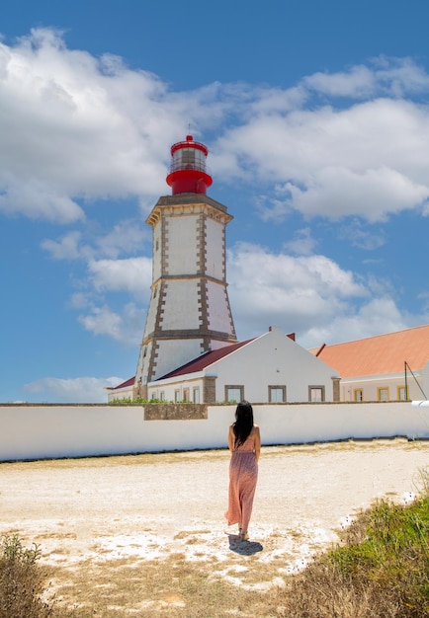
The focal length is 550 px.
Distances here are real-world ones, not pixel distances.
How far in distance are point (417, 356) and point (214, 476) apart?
774 inches

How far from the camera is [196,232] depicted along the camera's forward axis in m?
31.3

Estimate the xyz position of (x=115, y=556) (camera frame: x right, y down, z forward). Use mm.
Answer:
(-1070, 2668, 5898)

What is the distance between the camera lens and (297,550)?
20.0 ft

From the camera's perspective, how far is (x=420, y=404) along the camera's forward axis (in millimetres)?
22484

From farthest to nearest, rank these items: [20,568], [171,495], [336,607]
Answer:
[171,495] > [20,568] > [336,607]

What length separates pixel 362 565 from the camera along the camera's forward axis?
4723mm

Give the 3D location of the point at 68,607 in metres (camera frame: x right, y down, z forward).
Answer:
(-1.19, 2.45, 4.48)

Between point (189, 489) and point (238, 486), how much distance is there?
162 inches

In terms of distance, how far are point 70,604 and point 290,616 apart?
5.93ft

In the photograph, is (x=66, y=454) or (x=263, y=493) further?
(x=66, y=454)

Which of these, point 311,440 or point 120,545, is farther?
point 311,440

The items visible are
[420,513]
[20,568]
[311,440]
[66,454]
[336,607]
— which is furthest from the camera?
[311,440]

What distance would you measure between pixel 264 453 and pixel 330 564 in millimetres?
12846

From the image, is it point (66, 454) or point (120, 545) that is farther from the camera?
point (66, 454)

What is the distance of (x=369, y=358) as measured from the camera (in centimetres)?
3341

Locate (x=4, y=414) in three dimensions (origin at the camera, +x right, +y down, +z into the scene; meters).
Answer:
(-6.23, 3.12, 16.23)

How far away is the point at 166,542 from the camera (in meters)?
6.46

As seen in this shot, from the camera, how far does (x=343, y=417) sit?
2128 cm

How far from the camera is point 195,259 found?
102 feet

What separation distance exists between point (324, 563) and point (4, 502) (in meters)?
6.32

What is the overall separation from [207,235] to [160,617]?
2775 centimetres

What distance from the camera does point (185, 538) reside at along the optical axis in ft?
21.8
